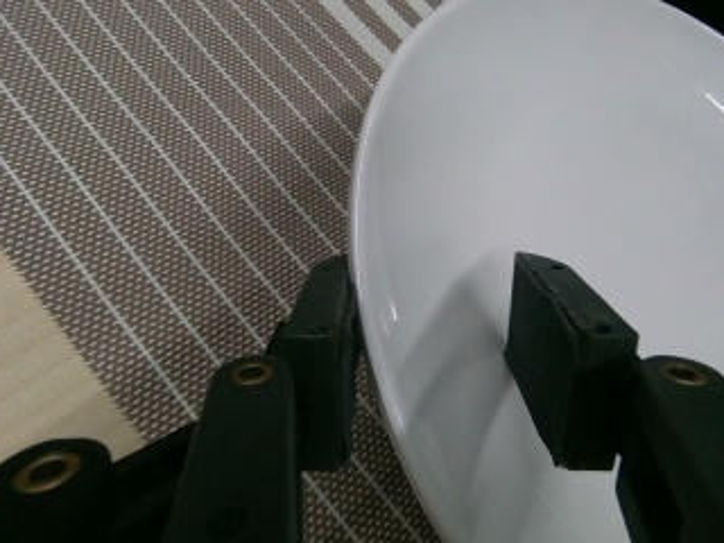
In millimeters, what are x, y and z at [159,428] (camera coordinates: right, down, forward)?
(-51, 40, 128)

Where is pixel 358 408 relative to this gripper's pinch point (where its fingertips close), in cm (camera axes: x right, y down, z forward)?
(-1.8, 3.2, 2.8)

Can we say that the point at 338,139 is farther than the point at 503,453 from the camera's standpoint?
Yes

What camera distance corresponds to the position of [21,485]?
5.6 cm

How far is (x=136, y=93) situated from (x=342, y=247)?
3.41 inches

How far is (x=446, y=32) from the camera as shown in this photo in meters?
0.135

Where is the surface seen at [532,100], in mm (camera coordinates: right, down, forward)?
(55, -55, 154)

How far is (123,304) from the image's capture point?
139 millimetres

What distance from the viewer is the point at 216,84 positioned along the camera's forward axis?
0.182m

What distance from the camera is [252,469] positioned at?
54 mm

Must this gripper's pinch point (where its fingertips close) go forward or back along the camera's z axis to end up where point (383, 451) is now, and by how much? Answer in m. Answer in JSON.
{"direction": "forward", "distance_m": 0.029}

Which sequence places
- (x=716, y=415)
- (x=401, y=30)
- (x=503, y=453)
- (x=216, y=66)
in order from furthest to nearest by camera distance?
(x=401, y=30) → (x=216, y=66) → (x=503, y=453) → (x=716, y=415)

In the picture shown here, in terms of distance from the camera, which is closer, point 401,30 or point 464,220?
point 464,220

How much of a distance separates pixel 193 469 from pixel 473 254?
0.079 meters

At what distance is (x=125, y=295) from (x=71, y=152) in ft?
0.163

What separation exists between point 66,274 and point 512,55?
0.146m

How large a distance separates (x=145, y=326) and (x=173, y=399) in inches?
0.85

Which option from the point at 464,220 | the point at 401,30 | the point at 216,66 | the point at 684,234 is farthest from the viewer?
the point at 401,30

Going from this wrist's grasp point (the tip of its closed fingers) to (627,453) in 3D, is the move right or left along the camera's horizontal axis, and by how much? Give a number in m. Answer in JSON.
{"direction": "right", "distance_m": 0.021}

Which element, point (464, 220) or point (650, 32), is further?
point (650, 32)

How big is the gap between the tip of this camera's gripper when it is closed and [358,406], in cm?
4.6

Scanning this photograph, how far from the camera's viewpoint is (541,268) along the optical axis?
0.089m

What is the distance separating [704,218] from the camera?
16.6 centimetres

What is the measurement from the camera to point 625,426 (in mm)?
69

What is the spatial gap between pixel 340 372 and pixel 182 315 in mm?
82

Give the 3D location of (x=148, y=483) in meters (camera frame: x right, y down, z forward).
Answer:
(-0.028, 0.028, 0.066)

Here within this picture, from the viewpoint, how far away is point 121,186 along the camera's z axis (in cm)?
15.4
